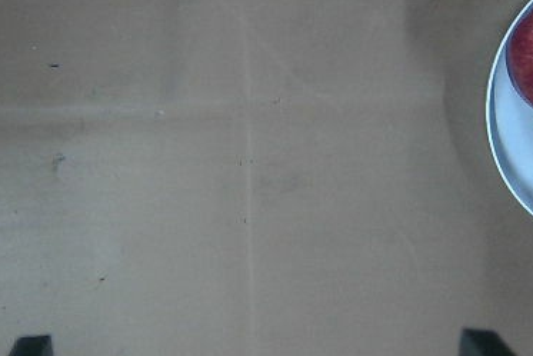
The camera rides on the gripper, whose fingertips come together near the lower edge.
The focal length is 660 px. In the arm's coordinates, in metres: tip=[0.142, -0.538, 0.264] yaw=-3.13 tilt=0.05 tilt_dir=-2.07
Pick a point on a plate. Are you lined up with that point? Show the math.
Plate: at (532, 147)
Where the gripper would land: (215, 176)
Offset right in the image ≈ 0.200 m
Offset up in the image ≈ 0.013 m
Image right, in the arm's axes = (cos(yaw), sin(yaw)) = (cos(-3.13), sin(-3.13)) = (-1.000, -0.012)
Image up, in the arm's axes = (-sin(yaw), cos(yaw)) = (0.012, -1.000)
Move = offset right × image right + offset up × image up = 0.200 × (-1.000, -0.012) + 0.013 × (0.012, -1.000) = (-0.200, -0.015) m
New position = tip + move = (0.142, -0.538) + (-0.200, -0.015) = (-0.058, -0.553) m
Length of the move = √((-0.200)² + (-0.015)²) = 0.201 m
Lined up (within 0.02 m)? 0.201 ≥ 0.02, so no
